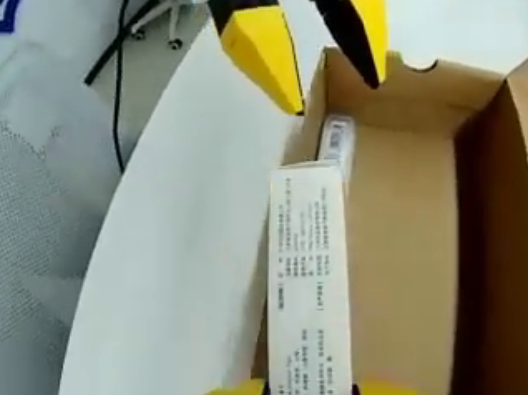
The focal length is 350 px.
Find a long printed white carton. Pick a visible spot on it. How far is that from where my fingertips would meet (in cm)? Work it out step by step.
Where the fingertips would meet: at (341, 370), depth ≈ 12.8 cm
Long printed white carton: at (311, 321), depth ≈ 11.2 cm
Forward = object depth - fingertip depth = 11.2 - 12.8 = -1.6 cm
Right of the fingertips ≈ -1.2 cm
Down from the fingertips ≈ -2.5 cm
Straight-line distance = √(forward² + right² + down²) = √((-1.6)² + (-1.2)² + (-2.5)²) = 3.2 cm
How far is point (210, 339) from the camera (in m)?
0.254
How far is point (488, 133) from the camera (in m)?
0.262
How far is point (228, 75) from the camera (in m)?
0.368
